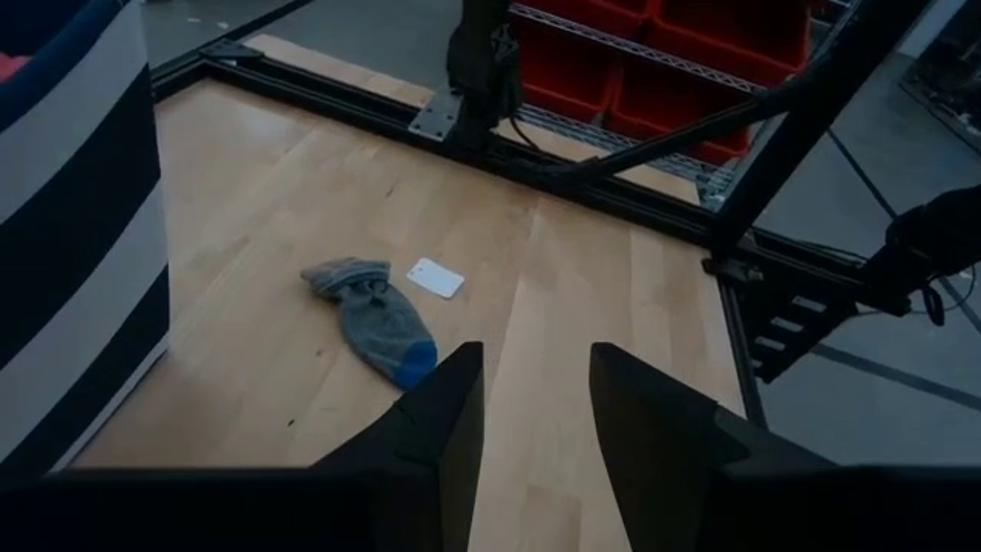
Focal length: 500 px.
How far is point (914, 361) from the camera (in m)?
1.922
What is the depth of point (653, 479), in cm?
7.4
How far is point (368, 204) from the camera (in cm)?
55.0
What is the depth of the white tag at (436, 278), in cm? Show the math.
True size ≈ 4.8 cm
Opposite edges: (414, 267), (456, 289)
Size in the image = √((456 − 414)² + (289 − 267)²) = 47 px
Depth = focal length × true size / size in the image = 500 × 4.8 / 47 = 51.1 cm
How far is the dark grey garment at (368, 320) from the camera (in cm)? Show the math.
True size ≈ 6.1 cm
Opposite edges: (346, 337), (403, 297)
Size in the image = √((403 − 346)² + (337 − 297)²) = 70 px
Depth = focal length × true size / size in the image = 500 × 6.1 / 70 = 43.6 cm
